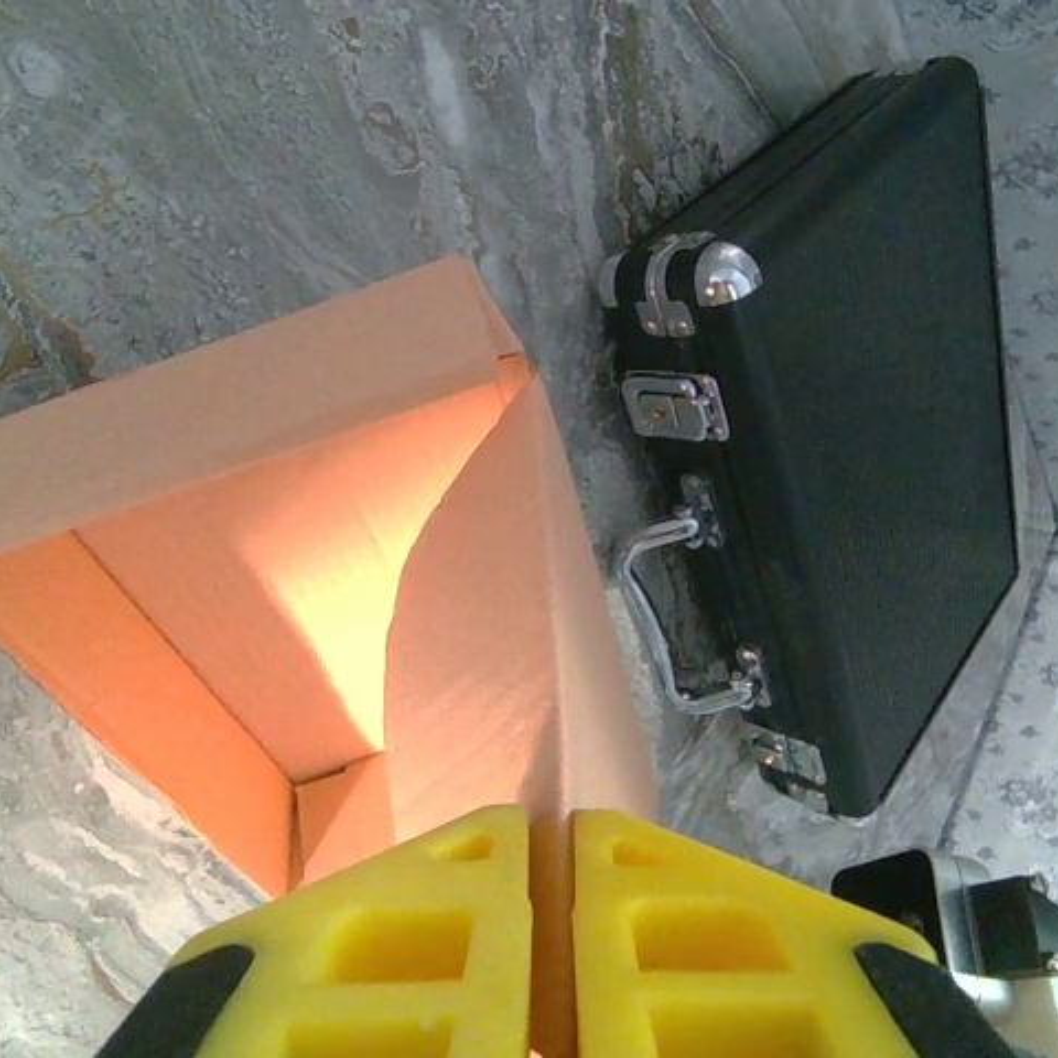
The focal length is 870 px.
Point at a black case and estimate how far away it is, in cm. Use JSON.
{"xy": [821, 296], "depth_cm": 30.1}
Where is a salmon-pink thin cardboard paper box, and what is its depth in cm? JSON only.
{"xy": [287, 552], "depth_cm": 18.8}
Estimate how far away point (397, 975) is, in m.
0.072
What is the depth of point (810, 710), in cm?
38.0
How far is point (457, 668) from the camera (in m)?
0.123
